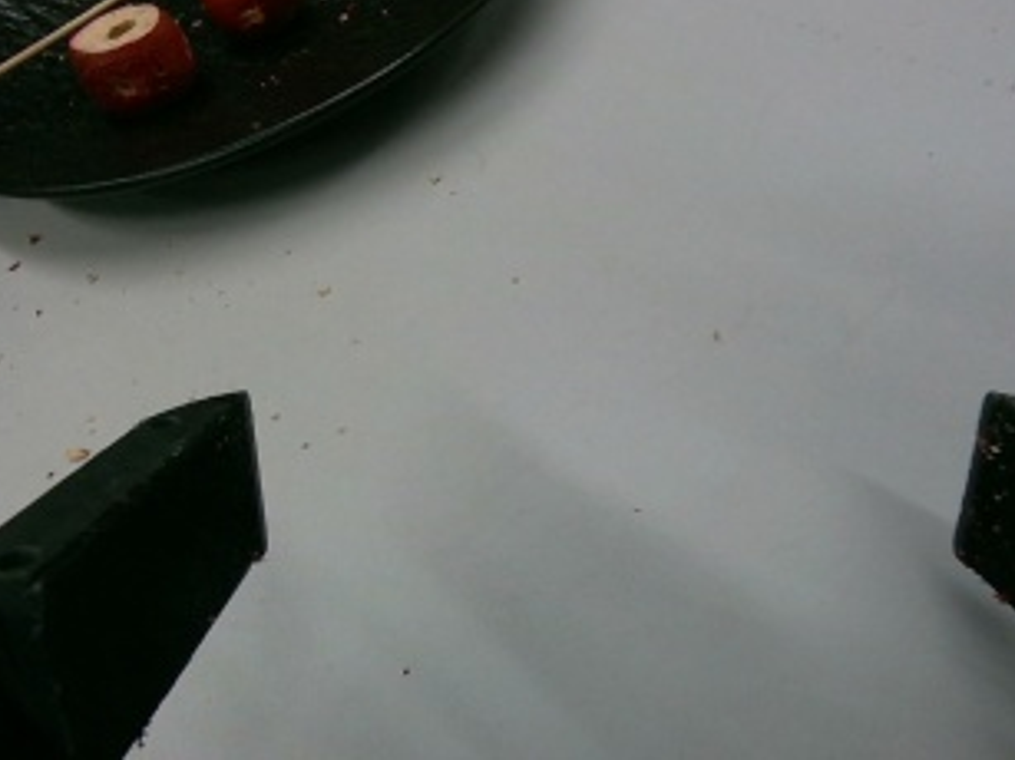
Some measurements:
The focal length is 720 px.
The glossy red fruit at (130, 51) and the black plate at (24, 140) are 4.3 centimeters apart.
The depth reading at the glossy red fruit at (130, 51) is 18.9 centimeters.
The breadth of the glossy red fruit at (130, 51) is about 3.1 centimeters.
